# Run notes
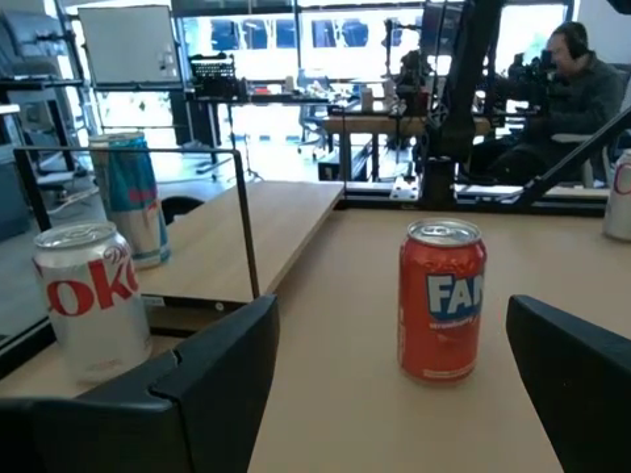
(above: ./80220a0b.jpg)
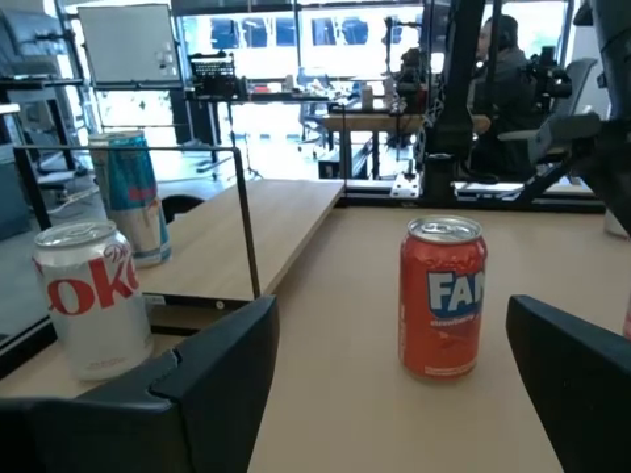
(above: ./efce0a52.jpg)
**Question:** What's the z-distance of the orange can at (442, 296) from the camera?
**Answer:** 29.8 cm

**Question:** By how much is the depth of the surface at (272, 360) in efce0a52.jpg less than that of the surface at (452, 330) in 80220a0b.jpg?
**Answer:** 20.9 cm

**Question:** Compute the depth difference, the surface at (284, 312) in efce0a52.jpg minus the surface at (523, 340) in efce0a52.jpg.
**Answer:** 35.5 cm

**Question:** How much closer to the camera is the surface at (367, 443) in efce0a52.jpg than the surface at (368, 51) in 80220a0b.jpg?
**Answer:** 347.2 cm

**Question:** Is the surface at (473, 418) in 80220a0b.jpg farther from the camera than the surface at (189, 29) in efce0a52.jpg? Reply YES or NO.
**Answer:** NO

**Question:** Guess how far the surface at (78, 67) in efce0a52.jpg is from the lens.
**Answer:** 404.1 cm

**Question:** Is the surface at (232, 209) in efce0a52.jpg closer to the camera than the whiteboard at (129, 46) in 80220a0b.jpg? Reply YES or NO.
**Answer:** YES

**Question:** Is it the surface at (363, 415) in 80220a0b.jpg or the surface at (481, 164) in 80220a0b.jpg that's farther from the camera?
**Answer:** the surface at (481, 164) in 80220a0b.jpg

